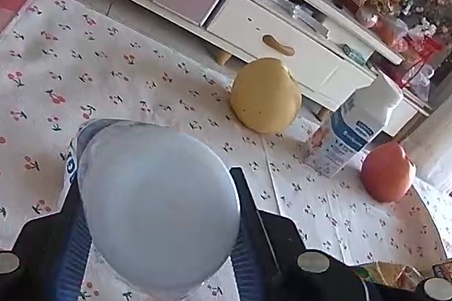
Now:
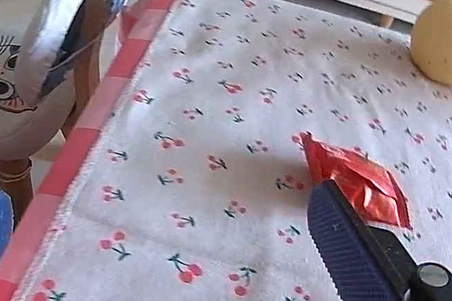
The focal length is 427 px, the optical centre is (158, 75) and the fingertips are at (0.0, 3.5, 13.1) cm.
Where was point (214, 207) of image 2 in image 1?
[24, 202]
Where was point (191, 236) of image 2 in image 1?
[2, 224]
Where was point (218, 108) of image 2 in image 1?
[41, 114]
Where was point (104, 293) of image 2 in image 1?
out of view
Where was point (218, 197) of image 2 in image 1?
[28, 194]
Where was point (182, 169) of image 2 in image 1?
[1, 164]
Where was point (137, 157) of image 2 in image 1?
out of view
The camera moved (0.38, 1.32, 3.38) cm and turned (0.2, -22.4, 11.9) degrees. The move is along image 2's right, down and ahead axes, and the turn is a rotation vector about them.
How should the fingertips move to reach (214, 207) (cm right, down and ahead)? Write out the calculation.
In image 1: (24, 202)
Lens distortion: too large to triangulate
Depth by eye ≈ 22.5 cm
Right of the camera ≈ 3.1 cm
Down from the camera ≈ 7.3 cm
From the fingertips = (right, down, depth) - fingertips = (3.1, 7.3, 22.5) - (0.0, 3.5, 13.1) = (3.1, 3.8, 9.4) cm
Would the fingertips close on that exact spot? no
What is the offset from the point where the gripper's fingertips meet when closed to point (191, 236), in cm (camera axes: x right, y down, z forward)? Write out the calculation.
In image 1: (2, 224)
Lens distortion: too large to triangulate
Depth by eye ≈ 20.8 cm
Right of the camera ≈ 1.7 cm
Down from the camera ≈ 8.3 cm
From the fingertips = (right, down, depth) - fingertips = (1.7, 8.3, 20.8) - (0.0, 3.5, 13.1) = (1.7, 4.8, 7.7) cm
Would the fingertips close on that exact spot? no
